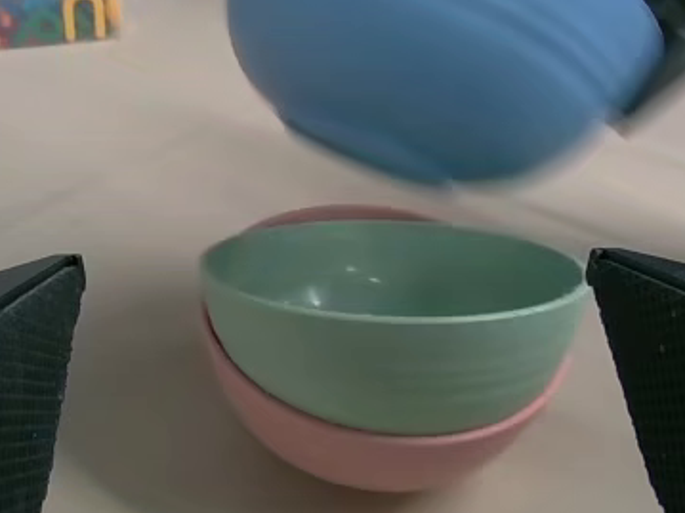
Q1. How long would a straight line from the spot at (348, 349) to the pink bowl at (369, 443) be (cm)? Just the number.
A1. 3.3

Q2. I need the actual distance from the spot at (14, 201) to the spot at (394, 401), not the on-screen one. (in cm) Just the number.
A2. 28.5

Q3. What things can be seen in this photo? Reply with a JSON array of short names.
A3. ["blue bowl", "green bowl", "pink bowl", "black gripper fingers", "pale surface", "multicoloured item"]

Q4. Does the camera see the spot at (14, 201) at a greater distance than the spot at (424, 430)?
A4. Yes.

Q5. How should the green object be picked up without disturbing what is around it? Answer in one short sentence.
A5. Grip it gently by the rim and lift it straight up, so the one underneath stays in place.

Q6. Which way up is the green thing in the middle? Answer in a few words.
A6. Upright, open side up

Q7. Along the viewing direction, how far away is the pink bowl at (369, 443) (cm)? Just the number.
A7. 22.3

